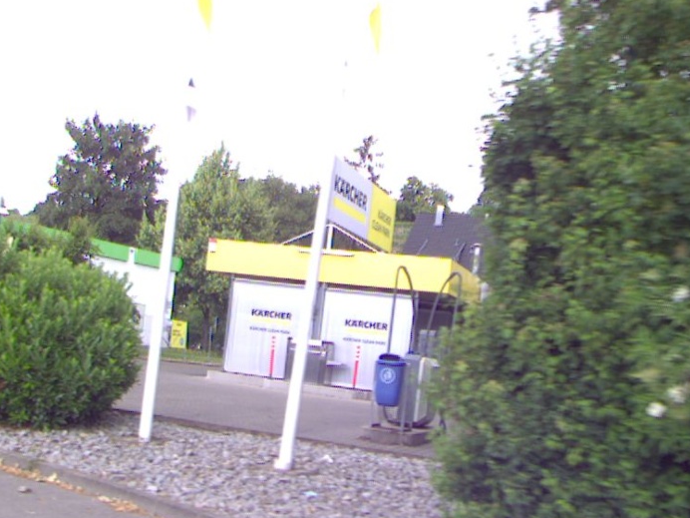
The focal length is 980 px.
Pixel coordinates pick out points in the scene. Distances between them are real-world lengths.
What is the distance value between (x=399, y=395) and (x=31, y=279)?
5266 mm

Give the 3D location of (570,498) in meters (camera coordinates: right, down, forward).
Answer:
(1.36, 1.39, 5.83)

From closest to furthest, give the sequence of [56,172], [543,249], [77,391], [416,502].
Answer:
[543,249], [416,502], [77,391], [56,172]

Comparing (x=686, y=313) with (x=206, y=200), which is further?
(x=206, y=200)

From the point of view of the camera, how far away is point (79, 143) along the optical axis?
2253 inches

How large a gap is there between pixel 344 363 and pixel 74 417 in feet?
44.2

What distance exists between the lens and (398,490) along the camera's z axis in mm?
9812

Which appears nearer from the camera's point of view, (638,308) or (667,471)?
(638,308)

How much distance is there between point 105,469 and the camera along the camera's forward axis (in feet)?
32.4

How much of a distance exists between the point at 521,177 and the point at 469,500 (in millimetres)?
2142

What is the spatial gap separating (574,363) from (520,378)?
0.46 metres

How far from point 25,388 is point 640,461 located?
26.4ft

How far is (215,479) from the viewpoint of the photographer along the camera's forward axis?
9812mm

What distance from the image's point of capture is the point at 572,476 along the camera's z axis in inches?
233

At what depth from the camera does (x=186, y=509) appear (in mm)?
8231

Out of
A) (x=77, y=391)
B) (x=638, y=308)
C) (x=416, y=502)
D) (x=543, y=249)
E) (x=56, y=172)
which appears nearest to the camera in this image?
(x=638, y=308)

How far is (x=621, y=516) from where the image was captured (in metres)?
5.72

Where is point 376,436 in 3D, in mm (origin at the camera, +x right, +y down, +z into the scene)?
(450, 2488, 14094)

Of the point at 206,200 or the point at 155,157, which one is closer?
the point at 206,200

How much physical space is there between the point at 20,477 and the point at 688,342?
7.09 meters

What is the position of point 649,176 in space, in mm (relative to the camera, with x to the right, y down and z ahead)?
(1677, -424, 5571)

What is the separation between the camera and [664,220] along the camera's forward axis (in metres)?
5.45

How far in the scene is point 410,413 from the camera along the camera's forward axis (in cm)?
1480
